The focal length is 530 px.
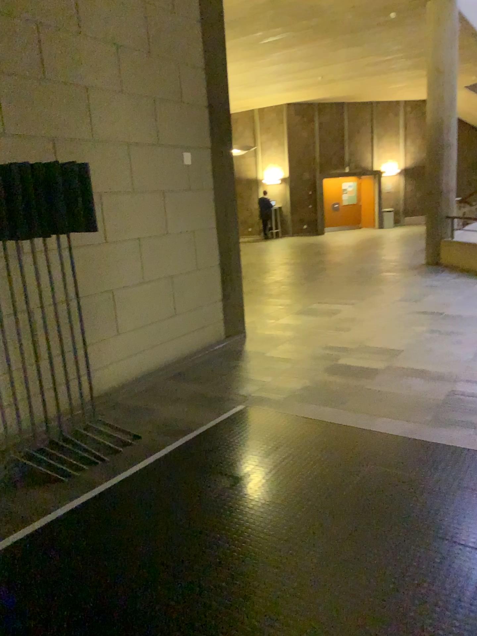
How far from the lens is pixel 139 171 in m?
4.68

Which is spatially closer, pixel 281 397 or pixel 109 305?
pixel 281 397

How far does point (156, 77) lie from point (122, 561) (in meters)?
4.14

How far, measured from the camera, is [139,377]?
4727 millimetres

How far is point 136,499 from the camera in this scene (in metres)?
2.63

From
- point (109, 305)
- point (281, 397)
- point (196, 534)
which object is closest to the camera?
point (196, 534)

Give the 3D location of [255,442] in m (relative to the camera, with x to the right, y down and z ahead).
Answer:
(0.11, 0.81, 3.26)

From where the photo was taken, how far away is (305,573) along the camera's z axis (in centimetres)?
203

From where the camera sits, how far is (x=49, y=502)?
2.81 meters

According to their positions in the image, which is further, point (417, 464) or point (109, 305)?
point (109, 305)

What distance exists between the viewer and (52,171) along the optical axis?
9.58 feet

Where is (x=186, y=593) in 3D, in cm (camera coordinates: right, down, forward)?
(-19, 104, 194)

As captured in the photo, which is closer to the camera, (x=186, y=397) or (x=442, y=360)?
(x=186, y=397)

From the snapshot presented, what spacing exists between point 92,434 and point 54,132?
2205mm

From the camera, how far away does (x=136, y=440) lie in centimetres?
352

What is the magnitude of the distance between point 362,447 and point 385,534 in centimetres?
88

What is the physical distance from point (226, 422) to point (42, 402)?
3.97ft

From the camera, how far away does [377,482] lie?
2.70 meters

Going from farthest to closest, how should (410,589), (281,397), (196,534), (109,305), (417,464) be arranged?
(109,305)
(281,397)
(417,464)
(196,534)
(410,589)

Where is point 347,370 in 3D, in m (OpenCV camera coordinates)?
(0.96, 0.51, 4.56)

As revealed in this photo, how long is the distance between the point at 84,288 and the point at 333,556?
287 centimetres

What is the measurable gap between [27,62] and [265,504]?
129 inches

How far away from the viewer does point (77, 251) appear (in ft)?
13.3
